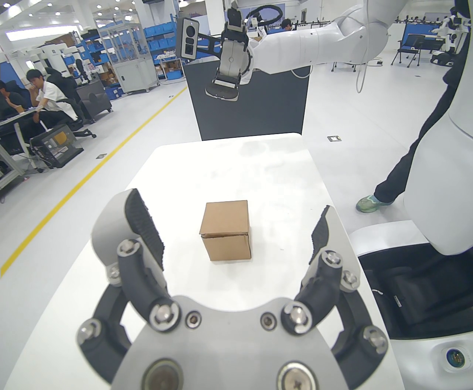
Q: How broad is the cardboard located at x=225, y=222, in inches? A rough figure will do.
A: It's about 3 inches across.
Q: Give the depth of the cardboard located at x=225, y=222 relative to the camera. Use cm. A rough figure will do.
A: Around 30 centimetres.
